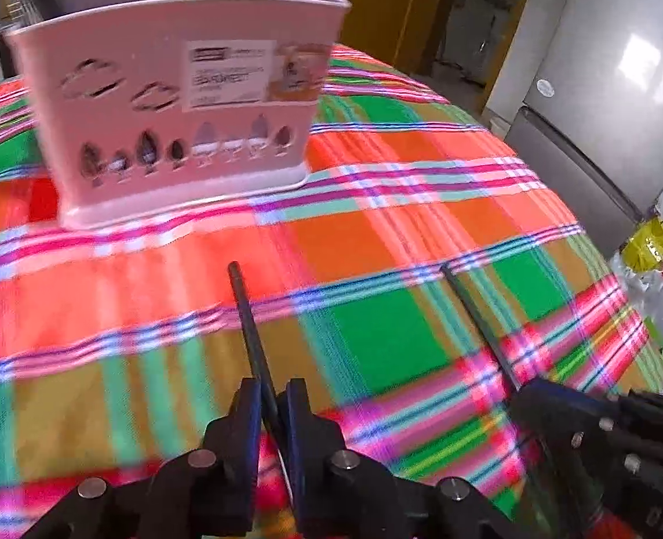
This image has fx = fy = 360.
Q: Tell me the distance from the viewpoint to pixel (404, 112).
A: 29.9 cm
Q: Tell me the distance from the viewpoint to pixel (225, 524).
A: 6.1 cm
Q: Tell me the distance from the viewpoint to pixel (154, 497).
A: 5.7 cm
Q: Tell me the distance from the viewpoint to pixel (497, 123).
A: 241.1 cm
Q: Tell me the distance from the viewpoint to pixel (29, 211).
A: 14.4 cm
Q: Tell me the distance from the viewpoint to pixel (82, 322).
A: 11.8 cm
